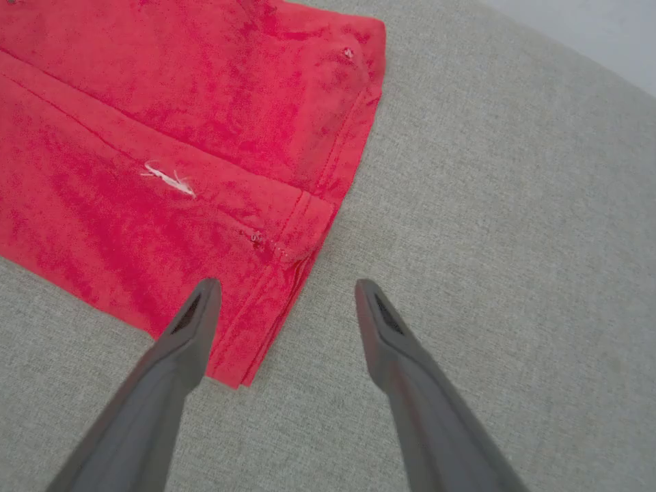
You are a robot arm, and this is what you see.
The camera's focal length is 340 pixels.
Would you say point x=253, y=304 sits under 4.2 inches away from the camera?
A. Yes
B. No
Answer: B. No
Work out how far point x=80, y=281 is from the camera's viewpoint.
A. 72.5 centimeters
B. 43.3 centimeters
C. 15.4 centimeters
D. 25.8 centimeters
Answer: C. 15.4 centimeters
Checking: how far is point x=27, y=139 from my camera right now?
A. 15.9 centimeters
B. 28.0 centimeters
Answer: A. 15.9 centimeters
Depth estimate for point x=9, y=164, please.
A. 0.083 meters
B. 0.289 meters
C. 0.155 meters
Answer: C. 0.155 meters
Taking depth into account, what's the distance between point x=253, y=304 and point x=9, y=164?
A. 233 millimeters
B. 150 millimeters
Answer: B. 150 millimeters
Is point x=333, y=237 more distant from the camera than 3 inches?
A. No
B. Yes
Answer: B. Yes
